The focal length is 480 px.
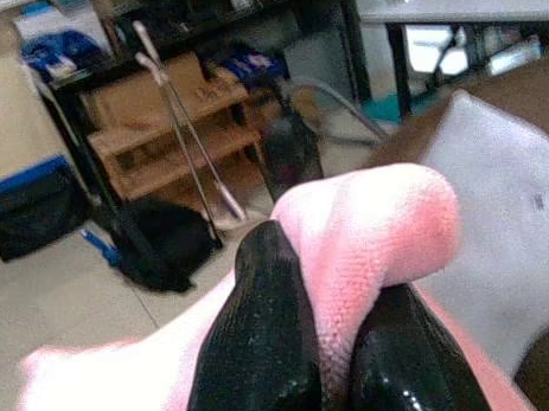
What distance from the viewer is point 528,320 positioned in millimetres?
490

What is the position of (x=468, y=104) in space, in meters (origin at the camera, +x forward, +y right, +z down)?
(0.597, 0.241, -0.124)

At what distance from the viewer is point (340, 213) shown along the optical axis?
0.071m

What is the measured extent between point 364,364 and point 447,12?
1.008m

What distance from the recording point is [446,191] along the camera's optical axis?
75mm

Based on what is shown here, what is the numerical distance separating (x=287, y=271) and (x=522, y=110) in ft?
2.127

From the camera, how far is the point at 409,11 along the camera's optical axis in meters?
1.017

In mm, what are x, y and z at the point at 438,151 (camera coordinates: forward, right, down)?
(579, 196, -65)

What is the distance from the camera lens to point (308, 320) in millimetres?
61

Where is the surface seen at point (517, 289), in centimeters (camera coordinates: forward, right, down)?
(48.9, 24.7, 8.6)

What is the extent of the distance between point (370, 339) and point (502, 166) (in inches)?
20.89

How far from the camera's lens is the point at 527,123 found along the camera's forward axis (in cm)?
61.3

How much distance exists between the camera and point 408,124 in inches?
27.32

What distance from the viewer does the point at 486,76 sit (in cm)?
67.3

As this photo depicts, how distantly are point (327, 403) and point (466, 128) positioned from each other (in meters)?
0.571

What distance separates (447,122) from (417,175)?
1.875 ft

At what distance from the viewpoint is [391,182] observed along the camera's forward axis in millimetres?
71
